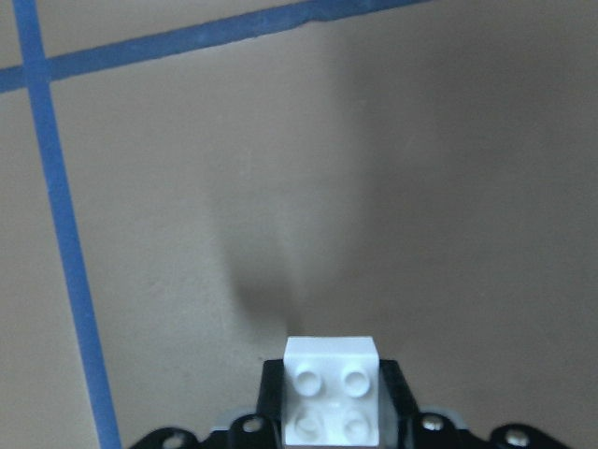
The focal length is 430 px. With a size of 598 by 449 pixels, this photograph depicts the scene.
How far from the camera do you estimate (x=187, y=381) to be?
0.640 ft

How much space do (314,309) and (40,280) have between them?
124 millimetres

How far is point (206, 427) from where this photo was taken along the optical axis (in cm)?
19.6

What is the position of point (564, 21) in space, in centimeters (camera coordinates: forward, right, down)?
(17.7, 10.8, -8.3)

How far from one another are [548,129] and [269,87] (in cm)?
11.8

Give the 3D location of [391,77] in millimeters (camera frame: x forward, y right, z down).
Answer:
(181, 37, -61)

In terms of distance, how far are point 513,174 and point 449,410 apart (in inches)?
4.15

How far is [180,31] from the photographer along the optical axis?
0.600 feet

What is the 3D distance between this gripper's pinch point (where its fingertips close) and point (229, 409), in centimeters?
6.2

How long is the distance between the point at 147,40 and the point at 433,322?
0.172 meters

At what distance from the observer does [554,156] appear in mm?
181

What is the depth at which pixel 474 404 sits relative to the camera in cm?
18.8

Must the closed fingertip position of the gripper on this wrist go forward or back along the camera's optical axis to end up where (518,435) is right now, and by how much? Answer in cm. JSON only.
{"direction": "back", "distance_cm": 5.7}

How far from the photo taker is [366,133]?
183mm

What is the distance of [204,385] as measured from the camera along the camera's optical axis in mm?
195

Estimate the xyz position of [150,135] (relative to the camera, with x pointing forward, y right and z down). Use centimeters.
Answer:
(18.7, -6.6, -3.8)

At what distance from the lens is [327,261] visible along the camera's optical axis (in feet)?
0.615

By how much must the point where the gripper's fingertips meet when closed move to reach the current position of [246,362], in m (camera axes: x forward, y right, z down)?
(0.033, -0.037, 0.004)

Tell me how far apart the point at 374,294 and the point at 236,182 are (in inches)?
3.02

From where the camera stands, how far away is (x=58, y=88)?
18.8 centimetres

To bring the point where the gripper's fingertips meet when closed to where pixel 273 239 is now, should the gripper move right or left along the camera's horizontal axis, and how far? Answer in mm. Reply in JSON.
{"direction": "left", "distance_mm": 25}

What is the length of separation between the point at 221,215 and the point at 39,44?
0.109 metres
